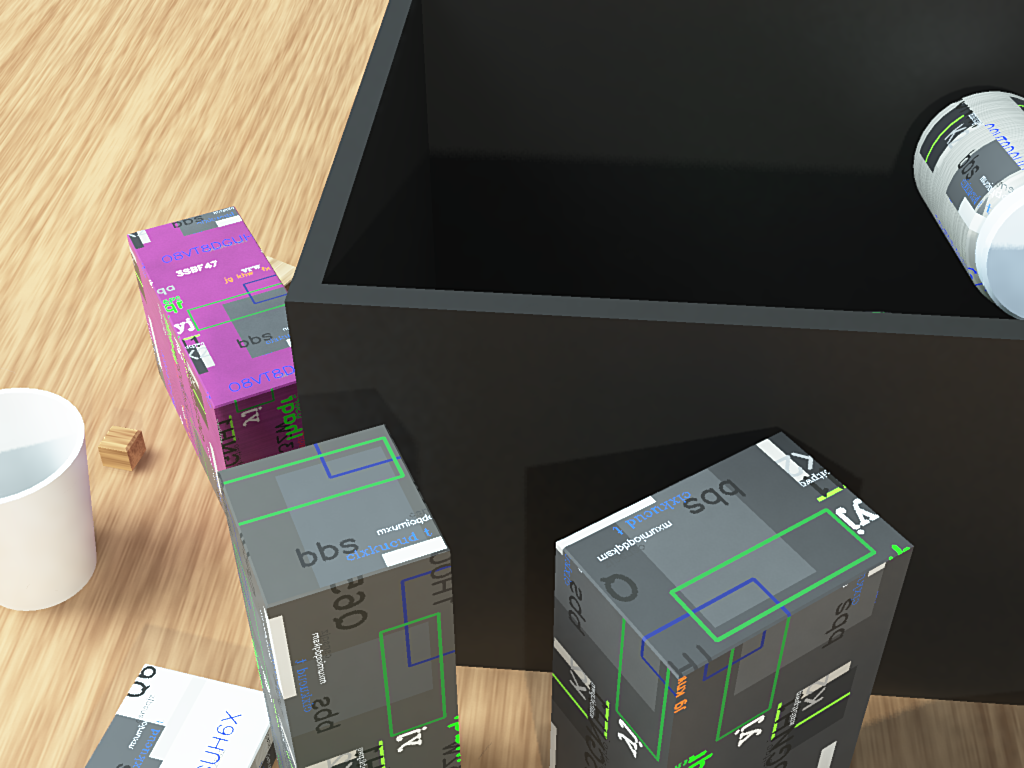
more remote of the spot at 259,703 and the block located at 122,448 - the block located at 122,448
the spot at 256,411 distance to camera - 0.651 m
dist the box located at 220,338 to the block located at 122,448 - 0.110 m
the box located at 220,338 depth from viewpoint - 0.676 m
